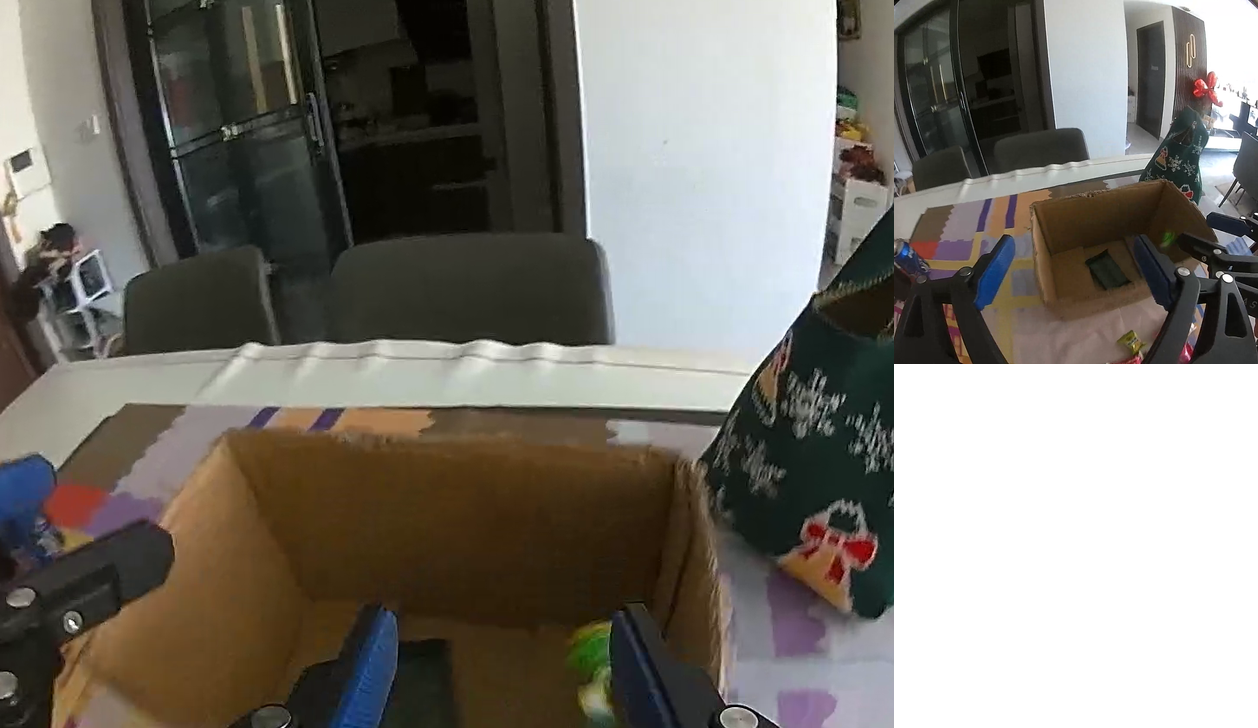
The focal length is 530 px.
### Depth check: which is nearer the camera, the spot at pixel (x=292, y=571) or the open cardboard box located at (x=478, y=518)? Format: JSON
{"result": "open cardboard box located at (x=478, y=518)"}

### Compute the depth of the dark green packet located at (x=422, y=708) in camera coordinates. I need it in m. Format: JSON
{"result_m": 0.248}

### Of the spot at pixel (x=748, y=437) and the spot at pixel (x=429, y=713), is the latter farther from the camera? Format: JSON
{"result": false}

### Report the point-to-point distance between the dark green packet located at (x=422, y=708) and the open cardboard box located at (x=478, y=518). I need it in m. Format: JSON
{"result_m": 0.117}

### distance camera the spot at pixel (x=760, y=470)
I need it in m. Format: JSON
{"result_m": 0.272}

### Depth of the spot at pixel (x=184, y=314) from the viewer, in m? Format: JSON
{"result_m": 0.896}

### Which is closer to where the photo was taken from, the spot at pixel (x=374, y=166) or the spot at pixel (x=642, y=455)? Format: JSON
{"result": "spot at pixel (x=642, y=455)"}

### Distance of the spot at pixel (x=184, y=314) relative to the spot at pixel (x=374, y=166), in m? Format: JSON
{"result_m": 2.757}

